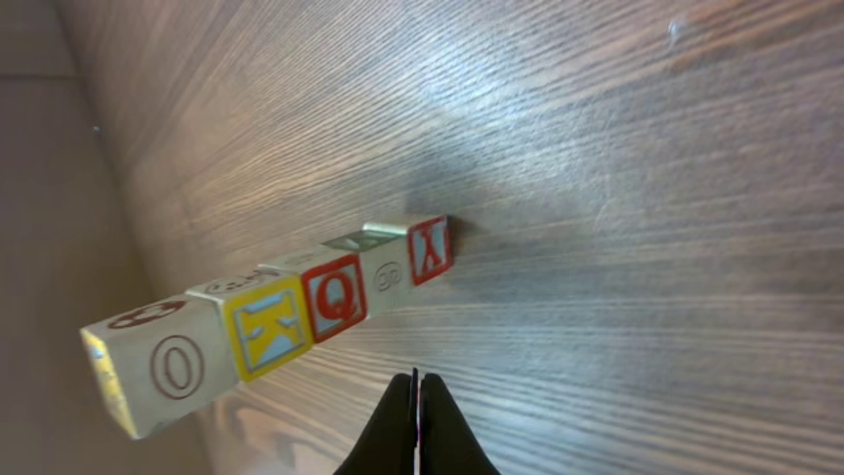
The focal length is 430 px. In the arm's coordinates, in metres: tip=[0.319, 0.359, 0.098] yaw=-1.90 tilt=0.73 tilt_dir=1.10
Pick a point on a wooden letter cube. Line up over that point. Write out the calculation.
Wooden letter cube: pixel (160, 355)
Where the gripper would land: (596, 258)
Error right in the picture ≈ -0.070 m
Error up in the picture ≈ -0.007 m
Picture right, in the arm's axes = (cos(yaw), sin(yaw)) = (cos(-1.90), sin(-1.90)) = (-0.323, -0.946)
Picture up, in the arm's axes = (-sin(yaw), cos(yaw)) = (0.946, -0.323)
Move = error right · picture right + error up · picture up = -0.070 · (-0.323, -0.946) + (-0.007) · (0.946, -0.323) = (0.016, 0.068) m
Target = tip + move = (0.319, 0.359) + (0.016, 0.068) = (0.335, 0.427) m
Length of the move = √(0.016² + 0.068²) = 0.070 m
Lined up before the move (within 0.02 m)? 0.070 ≥ 0.02, so no
